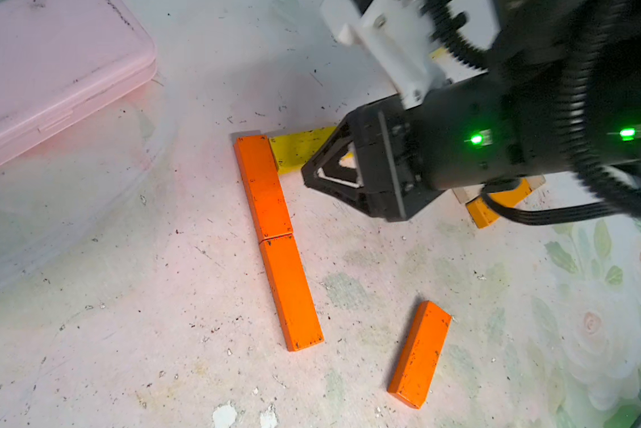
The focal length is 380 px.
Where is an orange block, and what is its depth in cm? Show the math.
Position in the image: (418, 360)
Endpoints: (403, 402), (438, 307)
Apparent size = sqrt((438 - 403)^2 + (402 - 307)^2) = 101 px
Physical size ≈ 8.8 cm
Distance from the camera = focal length * physical size / apparent size = 380 * 8.8 / 101 = 33.1 cm
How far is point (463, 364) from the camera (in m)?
0.37
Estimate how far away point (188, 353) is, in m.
0.29
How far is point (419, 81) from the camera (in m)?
0.22
